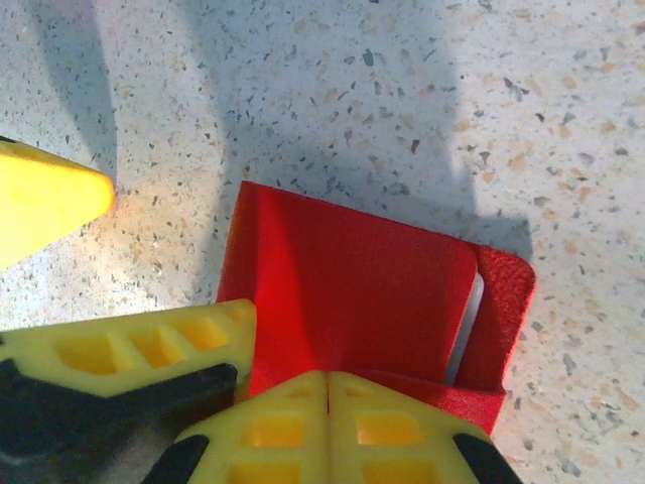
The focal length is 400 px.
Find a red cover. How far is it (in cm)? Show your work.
Position in the image: (359, 292)
Edges: (221, 279), (509, 357)
Apparent size = sqrt((509 - 221)^2 + (357 - 279)^2) = 298 px
Physical size ≈ 8.1 cm
Depth = focal length * physical size / apparent size = 400 * 8.1 / 298 = 10.9 cm
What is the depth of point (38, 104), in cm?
20.1
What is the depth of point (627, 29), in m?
0.081
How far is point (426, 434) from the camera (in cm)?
6.4
